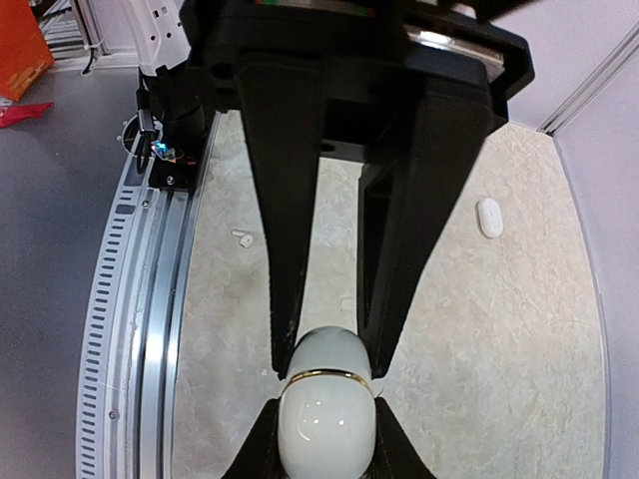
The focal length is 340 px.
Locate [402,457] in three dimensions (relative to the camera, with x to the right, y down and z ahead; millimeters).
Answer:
(18, 47, 61)

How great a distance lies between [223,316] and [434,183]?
1.172ft

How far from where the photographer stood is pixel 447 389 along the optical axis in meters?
0.395

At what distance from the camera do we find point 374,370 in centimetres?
9.4

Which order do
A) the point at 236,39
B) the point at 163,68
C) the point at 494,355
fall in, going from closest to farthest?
the point at 236,39, the point at 163,68, the point at 494,355

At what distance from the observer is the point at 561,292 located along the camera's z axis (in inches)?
19.10

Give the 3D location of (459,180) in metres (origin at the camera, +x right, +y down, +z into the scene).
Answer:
(0.033, -0.014, 0.076)

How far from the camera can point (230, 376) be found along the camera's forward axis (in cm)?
36.1

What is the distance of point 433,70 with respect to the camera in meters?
0.071

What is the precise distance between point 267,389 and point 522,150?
63.9 cm

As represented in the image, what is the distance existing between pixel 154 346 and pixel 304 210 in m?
0.365

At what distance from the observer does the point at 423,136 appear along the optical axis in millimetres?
73

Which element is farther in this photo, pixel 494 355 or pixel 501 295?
pixel 501 295

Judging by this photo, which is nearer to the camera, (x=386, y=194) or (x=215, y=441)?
(x=386, y=194)

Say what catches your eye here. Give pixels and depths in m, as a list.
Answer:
- rail (151, 300): 0.375 m

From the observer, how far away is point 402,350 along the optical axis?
16.01 inches

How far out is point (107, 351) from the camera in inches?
13.39

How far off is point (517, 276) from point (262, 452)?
1.736 ft
